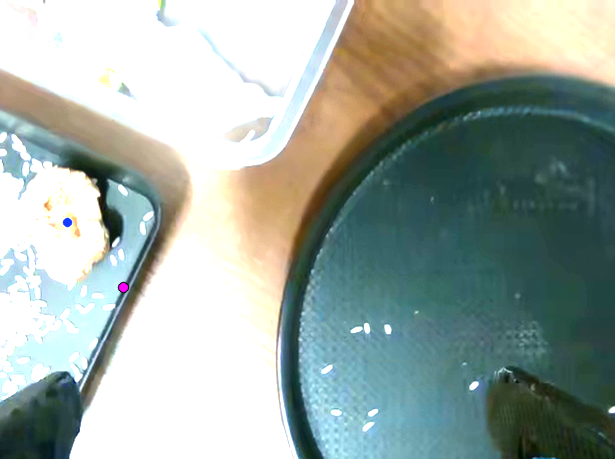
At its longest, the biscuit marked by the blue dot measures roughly 67 mm.
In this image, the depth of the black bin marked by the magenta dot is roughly 261 mm.
